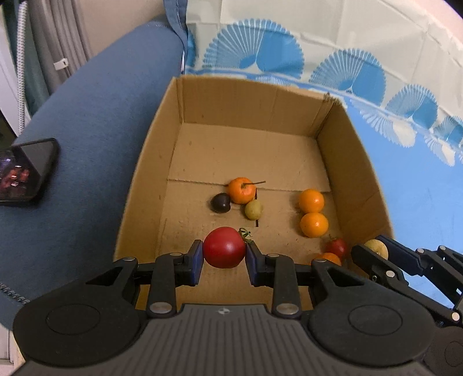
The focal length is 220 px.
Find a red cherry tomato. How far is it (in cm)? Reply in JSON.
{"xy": [224, 247], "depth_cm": 13.5}
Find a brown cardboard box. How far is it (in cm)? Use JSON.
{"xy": [216, 131], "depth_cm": 38.1}
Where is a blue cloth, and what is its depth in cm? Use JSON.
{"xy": [100, 114], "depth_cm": 23.4}
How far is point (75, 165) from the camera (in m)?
0.190
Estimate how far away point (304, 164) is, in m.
0.360
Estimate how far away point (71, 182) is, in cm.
18.1
